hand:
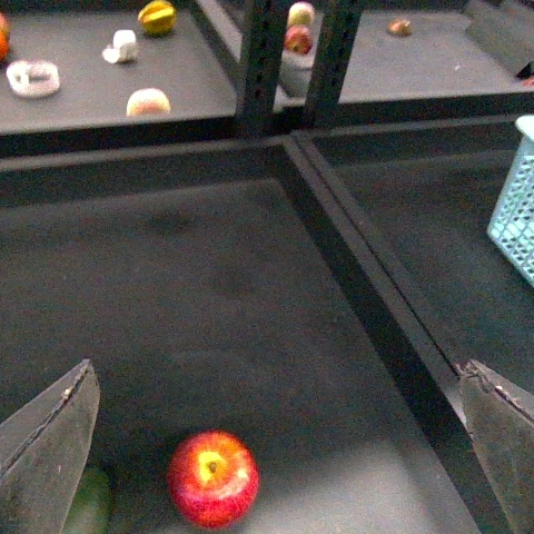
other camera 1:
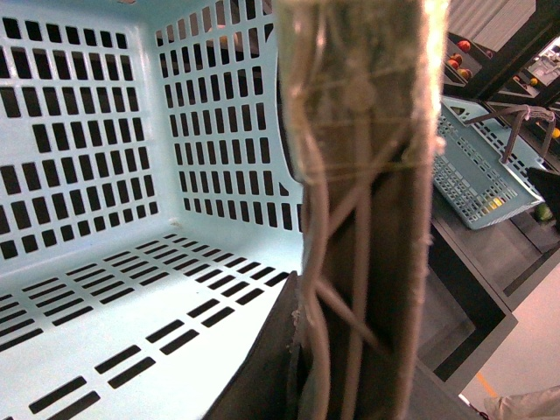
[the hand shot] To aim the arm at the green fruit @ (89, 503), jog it 12.5 centimeters to the left and 27.1 centimeters down.
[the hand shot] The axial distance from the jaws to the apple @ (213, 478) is 15.6 centimeters.
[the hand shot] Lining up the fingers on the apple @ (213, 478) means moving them 2.6 centimeters to the left and 26.4 centimeters down.
